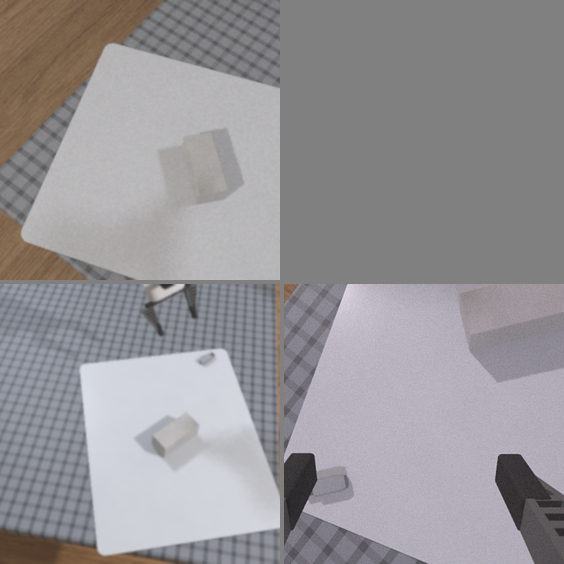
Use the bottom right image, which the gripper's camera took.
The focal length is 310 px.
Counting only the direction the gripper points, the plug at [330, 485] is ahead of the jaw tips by 14.2 cm.
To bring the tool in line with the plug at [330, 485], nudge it left.
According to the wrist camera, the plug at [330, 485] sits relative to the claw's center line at 10.5 cm down.
